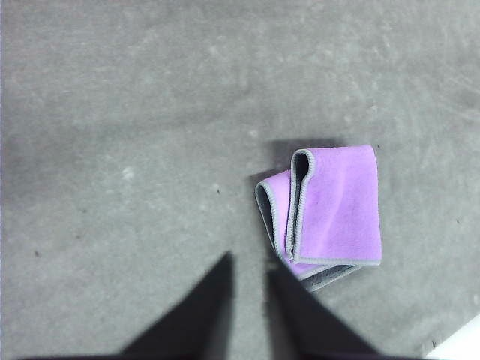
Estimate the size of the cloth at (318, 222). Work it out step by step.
Real size ≈ 12.4 cm
Edge pixels: (314, 148), (321, 272)
Apparent size = √((321 − 314)² + (272 − 148)²) = 124 px
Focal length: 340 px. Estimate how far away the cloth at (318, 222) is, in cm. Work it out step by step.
Distance = focal length × real size / apparent size = 340 × 12.4 / 124 = 34.0 cm
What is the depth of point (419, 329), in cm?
40.9
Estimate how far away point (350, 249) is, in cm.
35.2
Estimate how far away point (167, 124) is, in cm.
30.3
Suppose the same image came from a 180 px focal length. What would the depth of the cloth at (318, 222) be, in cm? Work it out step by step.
Distance = focal length × real size / apparent size = 180 × 12.4 / 124 = 18.0 cm
